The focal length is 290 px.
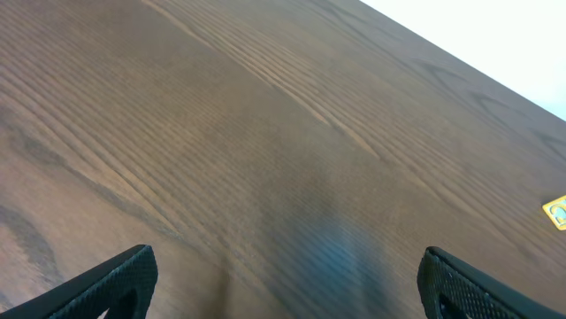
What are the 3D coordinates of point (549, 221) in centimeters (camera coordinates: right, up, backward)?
(29.7, -6.9, -31.9)

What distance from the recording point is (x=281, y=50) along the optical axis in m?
0.364

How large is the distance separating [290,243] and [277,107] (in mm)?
144

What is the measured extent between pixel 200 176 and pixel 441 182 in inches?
9.73

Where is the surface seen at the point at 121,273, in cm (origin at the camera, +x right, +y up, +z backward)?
(-4.4, -3.0, -7.6)

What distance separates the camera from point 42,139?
208mm

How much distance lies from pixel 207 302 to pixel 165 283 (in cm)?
2.8

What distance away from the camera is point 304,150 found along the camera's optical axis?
27.6 centimetres

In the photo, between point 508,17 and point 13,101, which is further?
point 508,17

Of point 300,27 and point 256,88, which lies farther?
point 300,27

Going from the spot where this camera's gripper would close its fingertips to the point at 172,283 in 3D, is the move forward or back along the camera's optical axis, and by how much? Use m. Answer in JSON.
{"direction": "forward", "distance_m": 0.083}

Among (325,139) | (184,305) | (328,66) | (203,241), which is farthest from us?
(328,66)

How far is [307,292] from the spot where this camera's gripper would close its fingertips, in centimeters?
12.0

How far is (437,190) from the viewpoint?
0.971 ft

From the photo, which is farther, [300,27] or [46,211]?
[300,27]

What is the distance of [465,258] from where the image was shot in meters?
0.256

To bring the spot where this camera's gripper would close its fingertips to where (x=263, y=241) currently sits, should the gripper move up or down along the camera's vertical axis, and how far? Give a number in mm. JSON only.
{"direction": "down", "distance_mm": 26}

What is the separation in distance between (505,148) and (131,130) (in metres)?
0.447

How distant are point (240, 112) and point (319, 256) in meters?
0.152

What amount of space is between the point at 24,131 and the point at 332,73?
12.13 inches

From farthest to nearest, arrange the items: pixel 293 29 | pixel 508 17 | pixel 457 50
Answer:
pixel 457 50 > pixel 508 17 > pixel 293 29

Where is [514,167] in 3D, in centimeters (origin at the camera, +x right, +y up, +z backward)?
(29.1, -1.0, -36.2)

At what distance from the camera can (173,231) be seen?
0.197 metres

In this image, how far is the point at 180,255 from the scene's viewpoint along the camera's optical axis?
19.0 cm

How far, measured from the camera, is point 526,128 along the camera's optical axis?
43.4 cm

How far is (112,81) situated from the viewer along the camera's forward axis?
0.258m

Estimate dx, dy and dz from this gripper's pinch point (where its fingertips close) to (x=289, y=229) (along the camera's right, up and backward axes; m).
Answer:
(0.004, -0.020, -0.127)
